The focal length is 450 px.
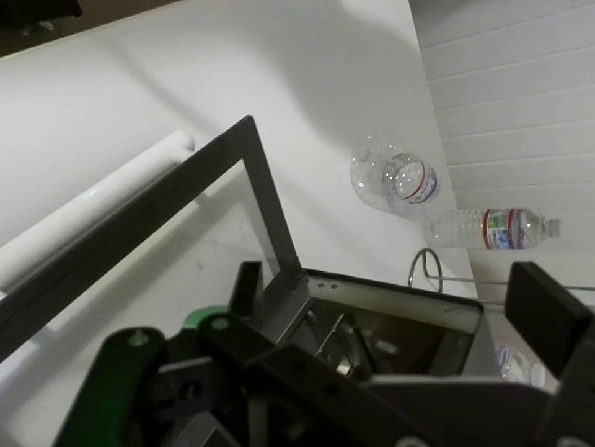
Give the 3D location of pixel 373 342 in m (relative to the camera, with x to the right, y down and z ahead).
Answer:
(0.071, 0.111, 0.425)

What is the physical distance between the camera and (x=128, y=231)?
28.4cm

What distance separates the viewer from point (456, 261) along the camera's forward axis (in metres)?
0.844

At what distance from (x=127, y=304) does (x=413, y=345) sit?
241 mm

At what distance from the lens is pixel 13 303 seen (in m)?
0.233

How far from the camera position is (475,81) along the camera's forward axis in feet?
3.435

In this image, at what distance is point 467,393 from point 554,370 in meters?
0.056

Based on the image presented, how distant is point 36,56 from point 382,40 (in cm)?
47.0

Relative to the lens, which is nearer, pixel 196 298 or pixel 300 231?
pixel 196 298

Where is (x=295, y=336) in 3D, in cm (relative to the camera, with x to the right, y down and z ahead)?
(-0.2, 10.3, 41.3)

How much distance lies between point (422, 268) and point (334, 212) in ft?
0.859

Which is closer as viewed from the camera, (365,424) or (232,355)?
(365,424)

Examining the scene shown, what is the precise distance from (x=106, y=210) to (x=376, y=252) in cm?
40.9

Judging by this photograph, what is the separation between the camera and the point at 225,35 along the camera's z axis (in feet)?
1.362

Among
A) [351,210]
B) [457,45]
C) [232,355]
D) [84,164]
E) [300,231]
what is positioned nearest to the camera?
[232,355]

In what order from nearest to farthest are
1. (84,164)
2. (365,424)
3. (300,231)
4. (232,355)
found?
(365,424) < (232,355) < (84,164) < (300,231)

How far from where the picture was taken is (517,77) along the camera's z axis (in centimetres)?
100.0

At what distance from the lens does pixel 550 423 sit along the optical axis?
2.93 inches

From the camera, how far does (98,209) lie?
0.295 meters

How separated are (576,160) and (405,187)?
27.05 inches

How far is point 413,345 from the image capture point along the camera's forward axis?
399mm

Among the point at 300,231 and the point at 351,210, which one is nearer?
the point at 300,231

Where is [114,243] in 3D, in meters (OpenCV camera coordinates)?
(-0.111, 0.012, 0.277)
